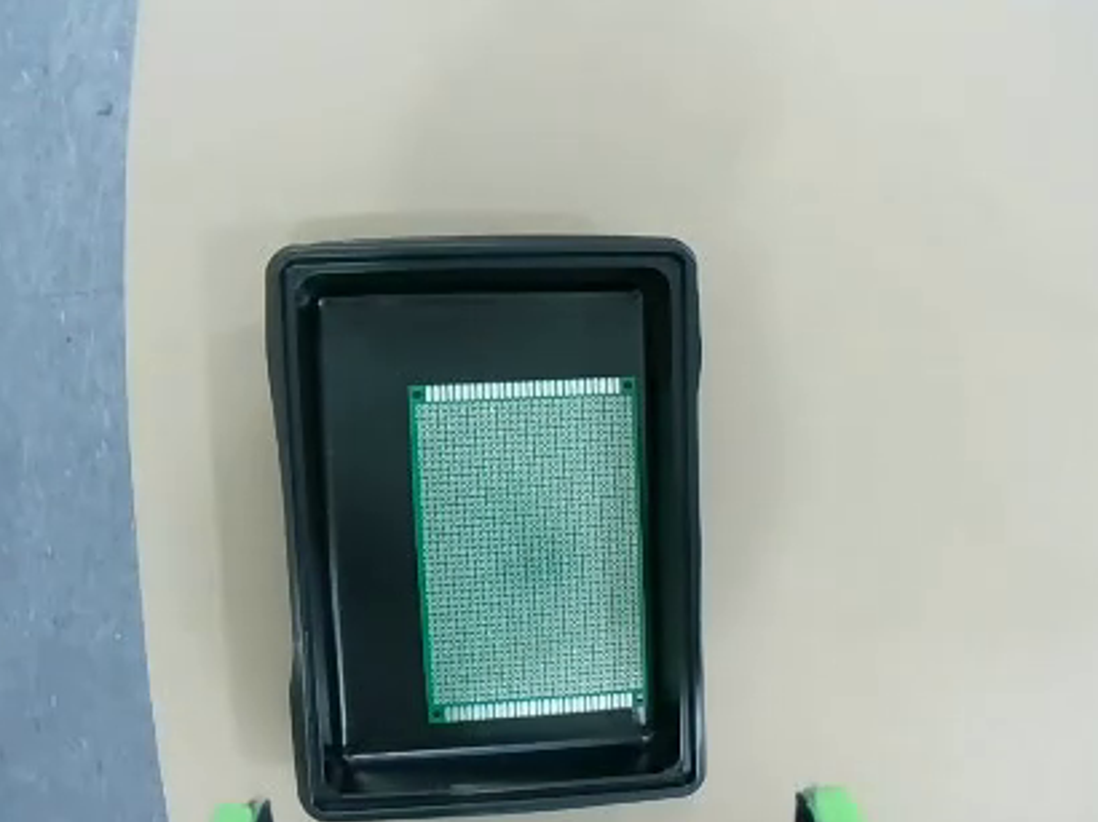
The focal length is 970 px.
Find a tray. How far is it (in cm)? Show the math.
Position in the image: (362, 544)
Opposite edges: (479, 239), (503, 809)
Size in pixels = √((503 − 479)² + (809 − 239)²) = 571 px
Physical size ≈ 19.0 cm
Depth = focal length × physical size ÷ size in pixels = 970 × 19.0 ÷ 571 = 32.3 cm
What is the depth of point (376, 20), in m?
0.317
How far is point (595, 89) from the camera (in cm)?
32.9
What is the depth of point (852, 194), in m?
0.346
